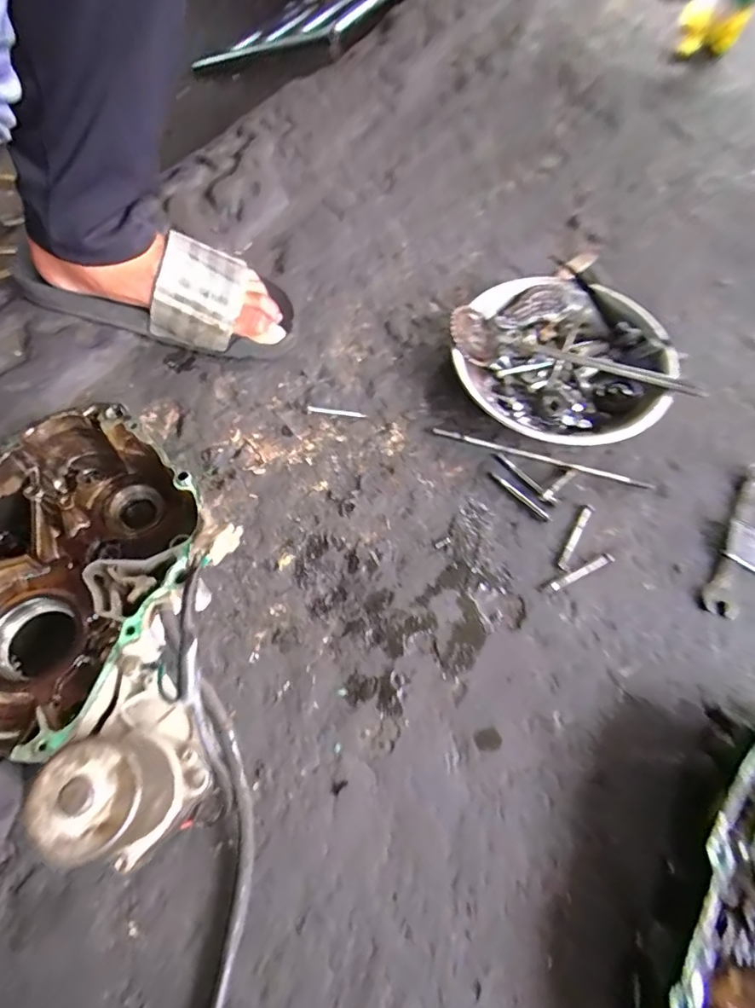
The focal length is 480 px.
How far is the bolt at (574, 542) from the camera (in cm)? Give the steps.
Edges: (588, 505), (558, 570)
Physical span ≈ 6.2 cm
Span in the image = √((588 - 558)² + (570 - 505)²) = 72 px
Distance = focal length × physical span / span in the image = 480 × 6.2 / 72 = 41.3 cm
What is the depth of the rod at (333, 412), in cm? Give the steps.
Edges: (306, 409), (367, 416)
Physical span ≈ 6.1 cm
Span in the image = √((367 - 306)² + (416 - 409)²) = 61 px
Distance = focal length × physical span / span in the image = 480 × 6.1 / 61 = 48.0 cm
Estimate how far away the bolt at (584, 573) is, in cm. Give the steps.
Edges: (548, 590), (612, 555)
Physical span ≈ 6.1 cm
Span in the image = √((612 - 548)² + (590 - 555)²) = 73 px
Distance = focal length × physical span / span in the image = 480 × 6.1 / 73 = 40.1 cm
